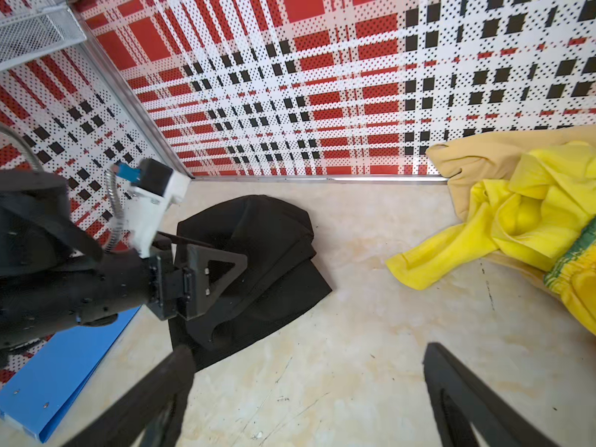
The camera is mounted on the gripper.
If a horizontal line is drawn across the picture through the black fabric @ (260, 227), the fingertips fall below it.
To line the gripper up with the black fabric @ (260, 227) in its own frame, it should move 75mm left and 102mm down.
